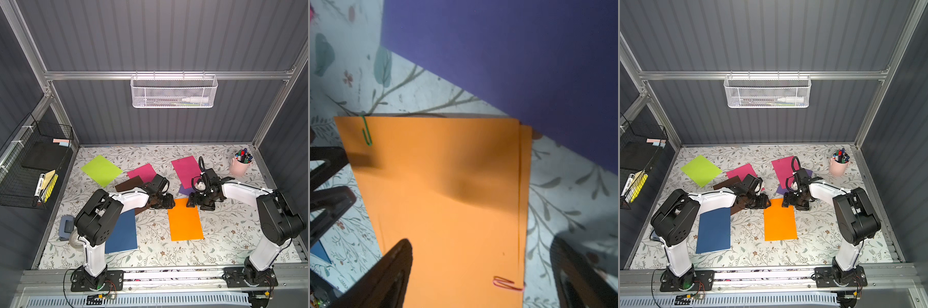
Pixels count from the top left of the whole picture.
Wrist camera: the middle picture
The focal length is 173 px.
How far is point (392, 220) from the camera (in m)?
0.15
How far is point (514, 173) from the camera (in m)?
0.09
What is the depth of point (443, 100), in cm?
9.4
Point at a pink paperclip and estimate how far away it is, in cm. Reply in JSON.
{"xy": [507, 285], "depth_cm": 12.0}
